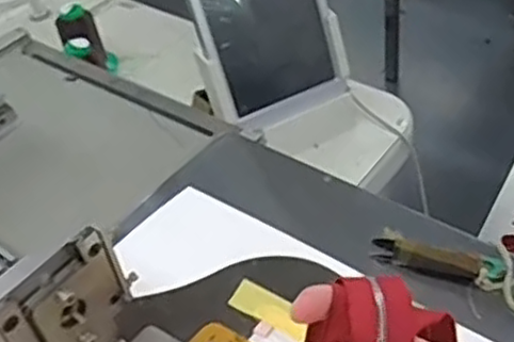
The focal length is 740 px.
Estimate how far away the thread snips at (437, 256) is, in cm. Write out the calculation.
Endpoints: (373, 245), (503, 275)
Real span ≈ 10.4 cm
Span in pixels = √((503 − 373)² + (275 − 245)²) = 133 px
Depth = focal length × real span ÷ span in pixels = 740 × 10.4 ÷ 133 = 57.9 cm
